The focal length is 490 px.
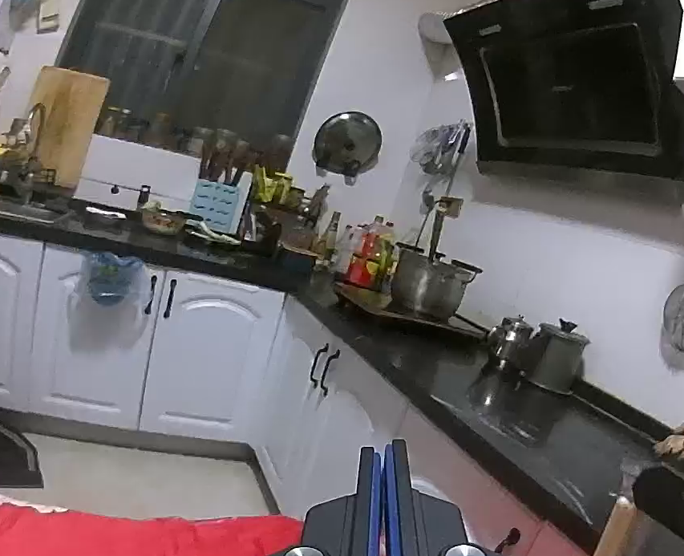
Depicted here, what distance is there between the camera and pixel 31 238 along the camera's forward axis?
51.26 inches

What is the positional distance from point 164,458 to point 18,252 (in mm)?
872

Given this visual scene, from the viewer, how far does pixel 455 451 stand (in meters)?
0.75

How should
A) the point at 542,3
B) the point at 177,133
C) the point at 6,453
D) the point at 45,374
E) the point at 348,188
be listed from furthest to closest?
the point at 348,188, the point at 177,133, the point at 45,374, the point at 6,453, the point at 542,3

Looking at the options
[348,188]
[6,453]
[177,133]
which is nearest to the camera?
[6,453]

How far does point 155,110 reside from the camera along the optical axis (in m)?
1.97

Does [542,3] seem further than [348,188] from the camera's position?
No

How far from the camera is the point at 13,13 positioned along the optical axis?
4.637 feet

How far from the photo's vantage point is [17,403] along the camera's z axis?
1375 millimetres

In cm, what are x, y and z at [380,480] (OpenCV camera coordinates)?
(0.8, 4.5, 10.3)

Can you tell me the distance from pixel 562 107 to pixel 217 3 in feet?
5.20

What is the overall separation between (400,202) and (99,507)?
172.3 cm

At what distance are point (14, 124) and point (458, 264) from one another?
60.84 inches

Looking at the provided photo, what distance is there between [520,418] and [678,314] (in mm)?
477

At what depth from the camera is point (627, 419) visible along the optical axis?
1.00m

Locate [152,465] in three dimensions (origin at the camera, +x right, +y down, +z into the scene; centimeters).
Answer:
(-66.2, 62.2, 152.2)

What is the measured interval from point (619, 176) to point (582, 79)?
0.901ft

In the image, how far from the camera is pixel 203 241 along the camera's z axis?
1834 mm

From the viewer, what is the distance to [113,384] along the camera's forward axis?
1.50 metres

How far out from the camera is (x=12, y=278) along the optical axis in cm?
129.2

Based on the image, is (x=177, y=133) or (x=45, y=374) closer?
(x=45, y=374)

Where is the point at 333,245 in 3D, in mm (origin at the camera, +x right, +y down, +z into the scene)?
(-34, -137, 2103)

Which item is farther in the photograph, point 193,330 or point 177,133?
point 177,133
